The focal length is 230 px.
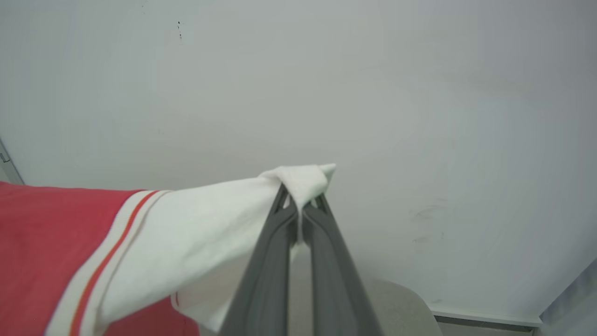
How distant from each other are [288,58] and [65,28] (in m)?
0.555

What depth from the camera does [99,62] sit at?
21.40 inches

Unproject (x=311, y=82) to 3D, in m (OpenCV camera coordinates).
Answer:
(0.033, -0.186, 0.508)

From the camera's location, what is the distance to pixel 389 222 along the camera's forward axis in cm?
63.8

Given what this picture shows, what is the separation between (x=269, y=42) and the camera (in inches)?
19.09

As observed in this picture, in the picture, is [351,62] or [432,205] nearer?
[351,62]

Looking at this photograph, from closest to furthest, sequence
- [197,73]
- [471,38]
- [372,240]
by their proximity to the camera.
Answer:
[471,38], [197,73], [372,240]

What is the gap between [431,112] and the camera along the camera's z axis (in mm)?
503

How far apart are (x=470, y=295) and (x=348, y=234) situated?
0.483 m

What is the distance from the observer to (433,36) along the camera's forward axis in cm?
44.3

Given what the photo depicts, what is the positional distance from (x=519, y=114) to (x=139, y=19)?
2.863 ft

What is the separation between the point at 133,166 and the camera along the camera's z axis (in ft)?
2.176

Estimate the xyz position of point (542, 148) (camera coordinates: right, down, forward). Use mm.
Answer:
(574, -42, 502)

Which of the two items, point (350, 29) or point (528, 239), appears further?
point (528, 239)

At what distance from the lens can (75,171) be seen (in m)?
0.702

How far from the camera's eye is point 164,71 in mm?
536

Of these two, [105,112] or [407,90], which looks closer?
[407,90]

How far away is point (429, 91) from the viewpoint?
485 mm

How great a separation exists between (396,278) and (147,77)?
915 millimetres

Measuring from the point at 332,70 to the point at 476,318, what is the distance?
946 millimetres

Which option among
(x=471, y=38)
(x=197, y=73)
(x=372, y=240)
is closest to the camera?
(x=471, y=38)

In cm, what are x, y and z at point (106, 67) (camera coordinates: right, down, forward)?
(-47.6, -24.6, 54.8)

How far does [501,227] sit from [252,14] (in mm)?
831
